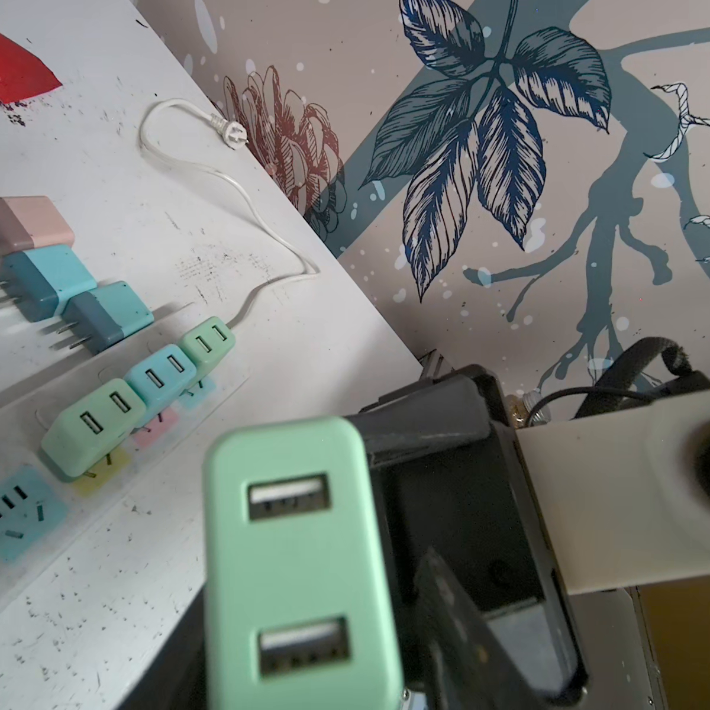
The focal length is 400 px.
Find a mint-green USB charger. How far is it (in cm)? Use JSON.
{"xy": [300, 610], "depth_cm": 5.4}
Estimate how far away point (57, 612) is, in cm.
21.8
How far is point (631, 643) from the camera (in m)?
0.623
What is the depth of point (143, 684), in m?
0.061
